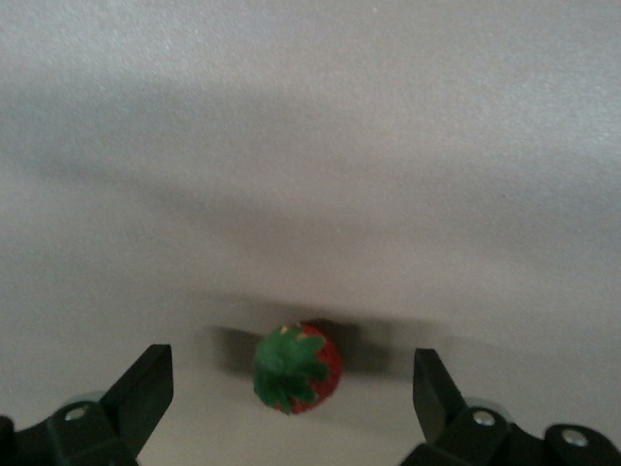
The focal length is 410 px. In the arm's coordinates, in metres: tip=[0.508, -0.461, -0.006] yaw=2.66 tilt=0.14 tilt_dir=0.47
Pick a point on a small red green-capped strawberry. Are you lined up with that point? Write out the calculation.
Small red green-capped strawberry: pixel (296, 364)
Going straight down, the gripper lands at: (293, 371)
Offset right in the image ≈ 0.005 m
Offset up in the image ≈ 0.017 m
Image right, in the arm's axes = (cos(yaw), sin(yaw)) = (cos(2.66), sin(2.66)) = (-0.886, 0.463)
Image up, in the arm's axes = (-sin(yaw), cos(yaw)) = (-0.463, -0.886)
Move = offset right · image right + offset up · image up = 0.005 · (-0.886, 0.463) + 0.017 · (-0.463, -0.886) = (-0.012, -0.013) m
Target = tip + move = (0.508, -0.461) + (-0.012, -0.013) = (0.496, -0.474) m
Length of the move = √((-0.012)² + (-0.013)²) = 0.018 m
Lined up (within 0.02 m)? 0.018 < 0.02, so yes
